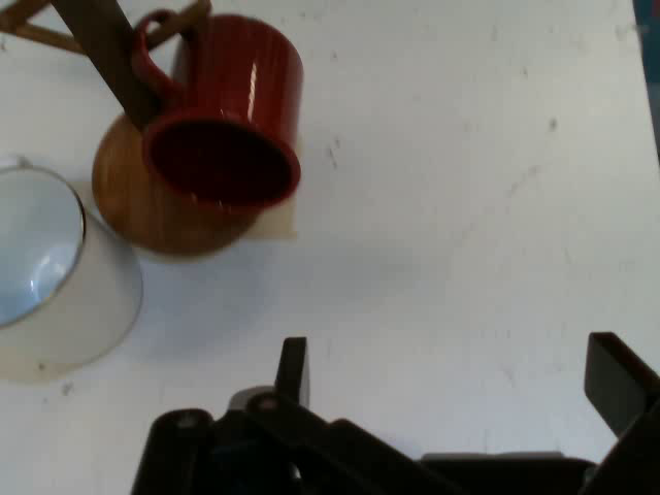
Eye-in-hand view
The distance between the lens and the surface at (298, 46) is 53.3 centimetres.
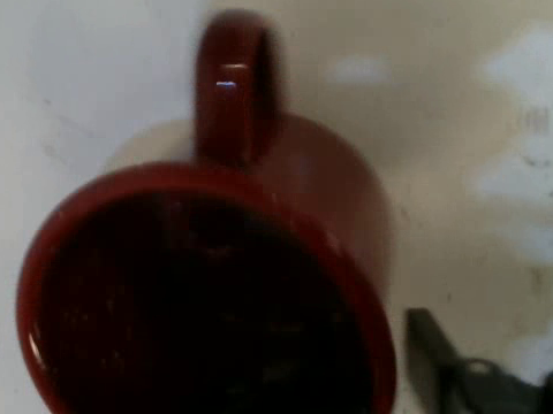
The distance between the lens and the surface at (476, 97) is 22.3 centimetres.
